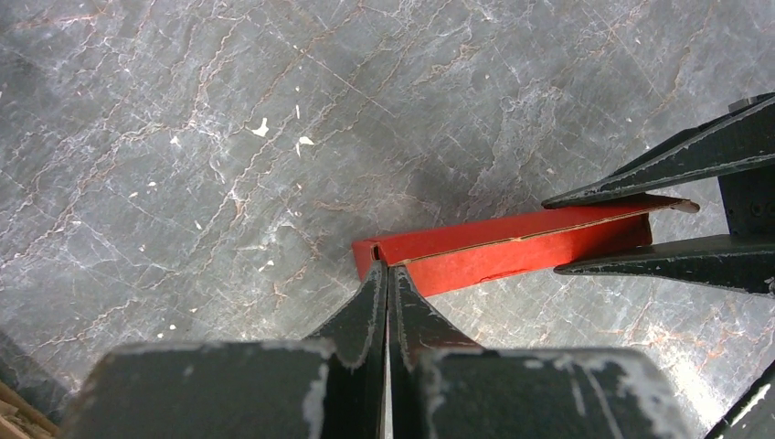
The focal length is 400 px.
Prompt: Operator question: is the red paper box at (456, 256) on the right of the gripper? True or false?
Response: true

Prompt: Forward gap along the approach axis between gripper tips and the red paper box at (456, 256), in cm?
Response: roughly 0.9 centimeters

